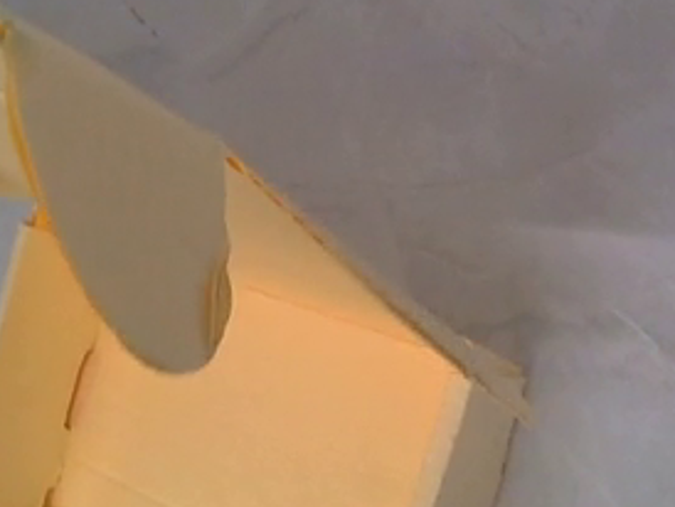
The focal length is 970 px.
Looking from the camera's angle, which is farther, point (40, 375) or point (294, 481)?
point (40, 375)

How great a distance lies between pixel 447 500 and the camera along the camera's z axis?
8.69 inches

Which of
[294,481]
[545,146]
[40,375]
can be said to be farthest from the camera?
[40,375]

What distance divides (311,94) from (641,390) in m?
0.131

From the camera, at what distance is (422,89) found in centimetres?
27.5

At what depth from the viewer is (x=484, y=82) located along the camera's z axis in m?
0.265

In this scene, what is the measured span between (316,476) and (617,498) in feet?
0.276

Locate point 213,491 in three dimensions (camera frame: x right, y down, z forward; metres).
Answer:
(-0.036, 0.070, 0.292)

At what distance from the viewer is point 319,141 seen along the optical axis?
0.954ft

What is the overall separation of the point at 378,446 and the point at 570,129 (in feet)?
0.328

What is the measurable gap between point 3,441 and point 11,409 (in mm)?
10

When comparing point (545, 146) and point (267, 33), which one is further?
point (267, 33)

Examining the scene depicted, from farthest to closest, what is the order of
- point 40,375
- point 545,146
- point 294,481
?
point 40,375, point 294,481, point 545,146

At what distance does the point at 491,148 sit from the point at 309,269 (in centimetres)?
6.0

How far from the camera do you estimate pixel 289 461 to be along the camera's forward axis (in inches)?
11.02

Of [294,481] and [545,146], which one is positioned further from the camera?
[294,481]

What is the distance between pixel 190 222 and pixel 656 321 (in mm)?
149

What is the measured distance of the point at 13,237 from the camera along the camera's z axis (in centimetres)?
35.2

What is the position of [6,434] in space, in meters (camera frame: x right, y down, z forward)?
(-0.100, 0.054, 0.301)

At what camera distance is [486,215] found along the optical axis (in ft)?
0.853

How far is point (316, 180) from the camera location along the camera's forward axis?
0.289m

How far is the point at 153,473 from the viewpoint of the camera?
304 mm

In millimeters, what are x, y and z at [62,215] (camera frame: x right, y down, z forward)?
(-29, -4, 103)
